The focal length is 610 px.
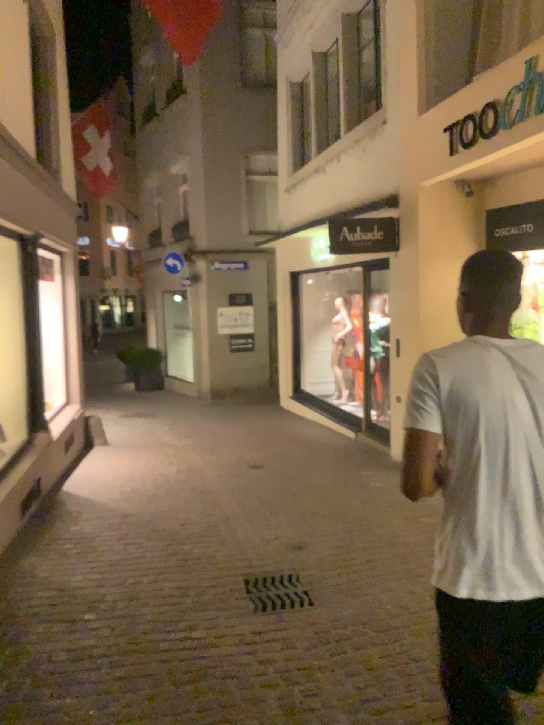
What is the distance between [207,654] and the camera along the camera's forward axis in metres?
2.93

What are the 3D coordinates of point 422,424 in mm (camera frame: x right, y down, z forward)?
(387, 180, 1559)

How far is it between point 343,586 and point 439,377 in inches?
98.6

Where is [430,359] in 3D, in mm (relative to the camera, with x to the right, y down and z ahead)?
(409, 13, 1562)

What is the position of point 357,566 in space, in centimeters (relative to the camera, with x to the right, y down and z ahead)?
(55, 136, 392)

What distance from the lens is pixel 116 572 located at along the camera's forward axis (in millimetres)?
3902

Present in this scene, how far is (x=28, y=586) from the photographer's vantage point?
12.1 ft

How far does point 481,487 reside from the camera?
59.2 inches

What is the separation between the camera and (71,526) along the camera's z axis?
4.72 metres

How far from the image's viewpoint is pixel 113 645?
9.88ft

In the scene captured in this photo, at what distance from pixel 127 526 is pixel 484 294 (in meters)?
3.83

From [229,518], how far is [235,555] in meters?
0.72

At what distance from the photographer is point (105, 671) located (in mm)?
2793

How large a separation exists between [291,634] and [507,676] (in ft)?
5.21

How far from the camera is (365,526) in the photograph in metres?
4.62

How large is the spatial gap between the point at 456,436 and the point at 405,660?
1.80 m

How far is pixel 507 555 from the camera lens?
1.50 m
